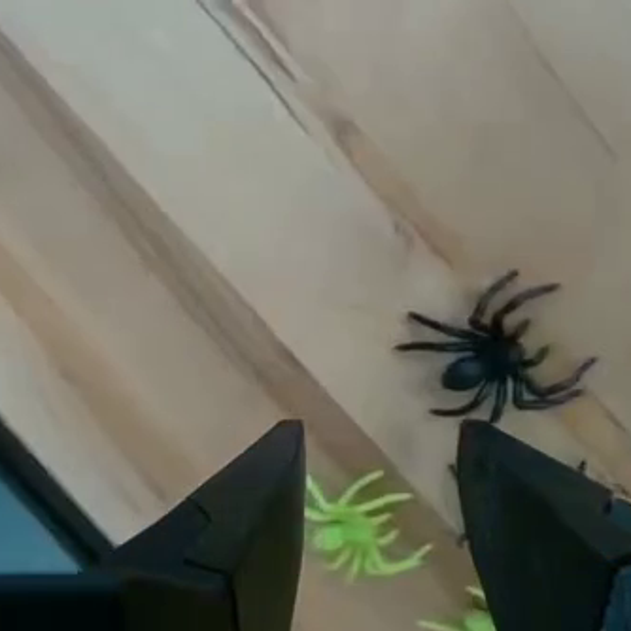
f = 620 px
The black spider seen at <494, 359>: lateral and vertical shift needed to align the TCP? Reply in plain English. For a straight-on approach to the black spider seen at <494, 359>, shift the end effector 0.020m to the right and 0.011m up.
depth from camera for the black spider seen at <494, 359>
Reply in plain English. The estimated depth of the black spider seen at <494, 359> from the camera is 0.116m.
